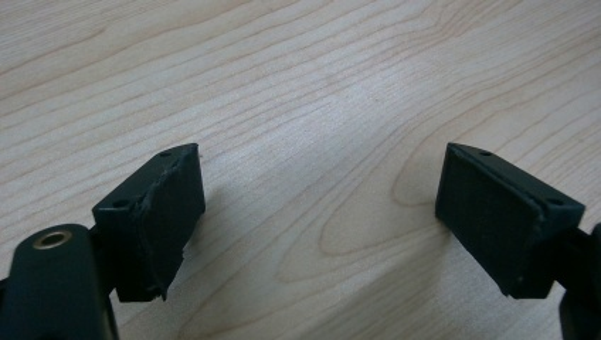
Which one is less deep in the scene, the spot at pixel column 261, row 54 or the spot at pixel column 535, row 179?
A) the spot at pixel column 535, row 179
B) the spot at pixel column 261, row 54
A) the spot at pixel column 535, row 179

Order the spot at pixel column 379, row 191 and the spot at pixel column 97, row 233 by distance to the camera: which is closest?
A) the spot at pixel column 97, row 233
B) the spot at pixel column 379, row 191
A) the spot at pixel column 97, row 233

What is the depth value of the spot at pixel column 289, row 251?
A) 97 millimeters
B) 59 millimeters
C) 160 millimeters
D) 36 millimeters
A) 97 millimeters

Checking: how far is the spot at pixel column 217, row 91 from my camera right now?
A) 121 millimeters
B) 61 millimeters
A) 121 millimeters

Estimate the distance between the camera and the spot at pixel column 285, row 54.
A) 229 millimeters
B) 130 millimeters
B) 130 millimeters

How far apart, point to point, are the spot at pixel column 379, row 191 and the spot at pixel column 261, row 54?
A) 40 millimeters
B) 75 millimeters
B) 75 millimeters

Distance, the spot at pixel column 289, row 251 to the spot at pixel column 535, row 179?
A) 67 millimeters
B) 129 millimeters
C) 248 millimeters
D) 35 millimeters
A) 67 millimeters

